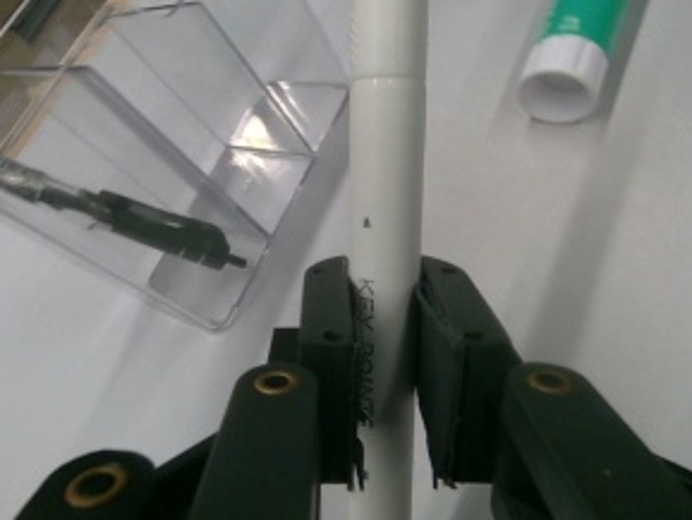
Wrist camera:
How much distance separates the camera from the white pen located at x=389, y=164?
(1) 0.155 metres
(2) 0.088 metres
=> 2
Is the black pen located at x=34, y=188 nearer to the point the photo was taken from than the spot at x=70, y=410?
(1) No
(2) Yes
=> 2
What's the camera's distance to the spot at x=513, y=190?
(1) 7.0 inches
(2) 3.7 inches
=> 1
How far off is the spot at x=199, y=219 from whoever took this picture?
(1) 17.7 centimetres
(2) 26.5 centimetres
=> 1
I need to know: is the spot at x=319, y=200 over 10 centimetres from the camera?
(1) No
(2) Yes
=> 2
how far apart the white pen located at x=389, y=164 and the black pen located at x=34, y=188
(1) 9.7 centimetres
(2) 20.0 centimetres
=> 1
